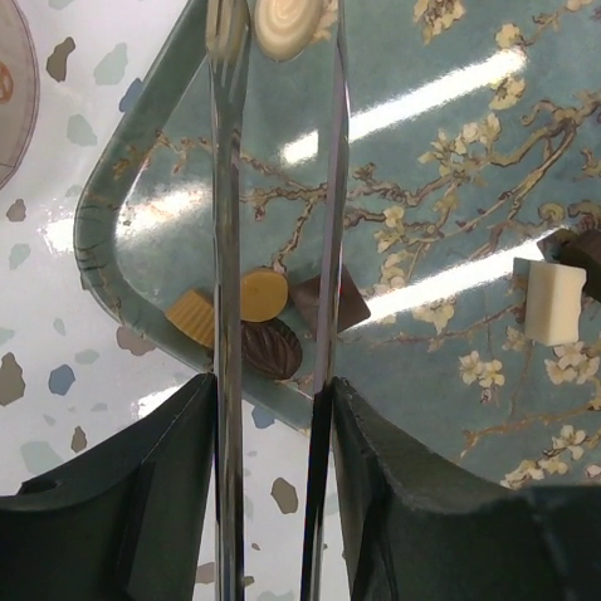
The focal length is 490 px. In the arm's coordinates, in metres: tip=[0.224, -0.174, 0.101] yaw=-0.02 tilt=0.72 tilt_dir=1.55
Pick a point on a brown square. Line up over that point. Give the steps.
Brown square: at (355, 311)
Going straight down, the gripper lands at: (278, 339)
Error right in the image ≈ 0.033 m
Error up in the image ≈ 0.014 m
Image right, in the arm's axes = (cos(yaw), sin(yaw)) = (cos(-0.02), sin(-0.02)) = (1.000, -0.020)
Image up, in the arm's axes = (-sin(yaw), cos(yaw)) = (0.020, 1.000)
Move = error right × image right + error up × image up = 0.033 × (1.000, -0.020) + 0.014 × (0.020, 1.000) = (0.033, 0.013) m
New position = tip + move = (0.224, -0.174) + (0.033, 0.013) = (0.257, -0.161) m
Length of the move = √(0.033² + 0.013²) = 0.035 m
Already lined up (within 0.02 m)? 0.035 ≥ 0.02, so no
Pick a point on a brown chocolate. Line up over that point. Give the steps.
Brown chocolate: at (595, 252)
Going straight down, the gripper lands at: (278, 339)
Error right in the image ≈ 0.133 m
Error up in the image ≈ 0.041 m
Image right, in the arm's axes = (cos(yaw), sin(yaw)) = (cos(-0.02), sin(-0.02)) = (1.000, -0.020)
Image up, in the arm's axes = (-sin(yaw), cos(yaw)) = (0.020, 1.000)
Move = error right × image right + error up × image up = 0.133 × (1.000, -0.020) + 0.041 × (0.020, 1.000) = (0.134, 0.038) m
New position = tip + move = (0.224, -0.174) + (0.134, 0.038) = (0.358, -0.136) m
Length of the move = √(0.134² + 0.038²) = 0.139 m
Already lined up (within 0.02 m)? 0.139 ≥ 0.02, so no
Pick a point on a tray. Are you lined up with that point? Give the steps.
Tray: at (516, 123)
Going straight down, the gripper lands at: (278, 339)
Error right in the image ≈ 0.105 m
Error up in the image ≈ 0.097 m
Image right, in the arm's axes = (cos(yaw), sin(yaw)) = (cos(-0.02), sin(-0.02)) = (1.000, -0.020)
Image up, in the arm's axes = (-sin(yaw), cos(yaw)) = (0.020, 1.000)
Move = error right × image right + error up × image up = 0.105 × (1.000, -0.020) + 0.097 × (0.020, 1.000) = (0.107, 0.095) m
New position = tip + move = (0.224, -0.174) + (0.107, 0.095) = (0.331, -0.079) m
Length of the move = √(0.107² + 0.095²) = 0.143 m
Lined up (within 0.02 m)? 0.143 ≥ 0.02, so no
